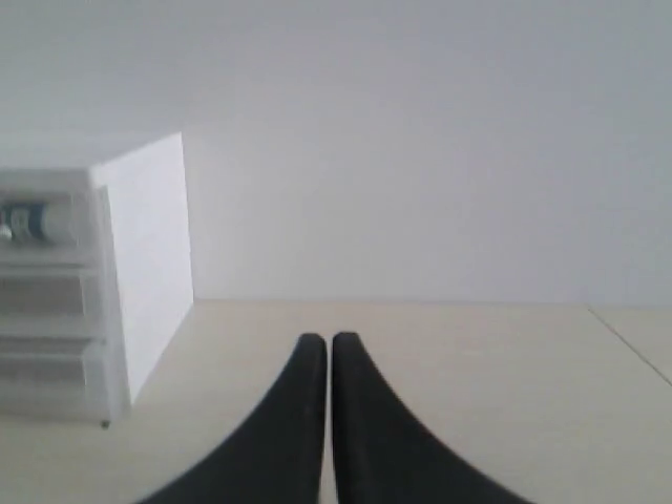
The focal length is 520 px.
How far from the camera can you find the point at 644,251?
0.667 m

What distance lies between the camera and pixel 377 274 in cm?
68.3

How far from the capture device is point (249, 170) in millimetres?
643

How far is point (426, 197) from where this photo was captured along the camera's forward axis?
65.2cm

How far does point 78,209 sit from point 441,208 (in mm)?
416

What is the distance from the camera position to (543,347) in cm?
58.5

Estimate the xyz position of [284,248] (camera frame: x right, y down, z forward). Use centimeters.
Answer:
(-6.6, 2.3, 67.4)

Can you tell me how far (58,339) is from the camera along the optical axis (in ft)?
1.475

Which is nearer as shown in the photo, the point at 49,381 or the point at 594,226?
the point at 49,381

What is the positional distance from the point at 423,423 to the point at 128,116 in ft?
1.561

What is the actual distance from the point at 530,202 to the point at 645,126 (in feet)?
0.511

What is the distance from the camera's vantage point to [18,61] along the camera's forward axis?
23.73 inches

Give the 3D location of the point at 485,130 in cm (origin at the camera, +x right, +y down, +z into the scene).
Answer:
(18.2, -12.1, 62.6)

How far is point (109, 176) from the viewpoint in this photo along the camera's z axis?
434 mm

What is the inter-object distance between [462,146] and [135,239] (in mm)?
388

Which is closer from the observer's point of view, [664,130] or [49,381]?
[49,381]

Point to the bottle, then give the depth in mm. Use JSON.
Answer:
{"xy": [30, 221], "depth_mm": 428}
